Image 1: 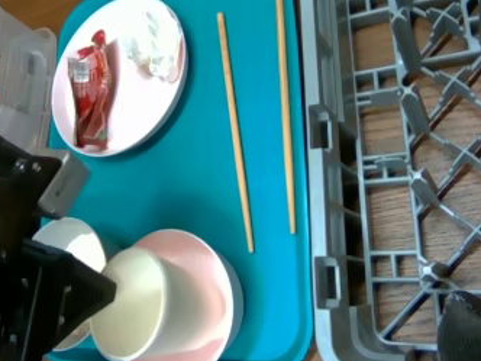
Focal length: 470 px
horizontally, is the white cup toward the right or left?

Left.

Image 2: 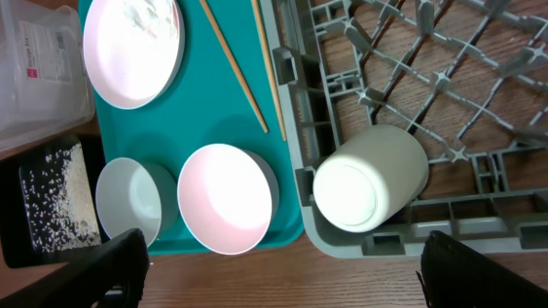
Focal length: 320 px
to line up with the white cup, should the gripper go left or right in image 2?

Right.

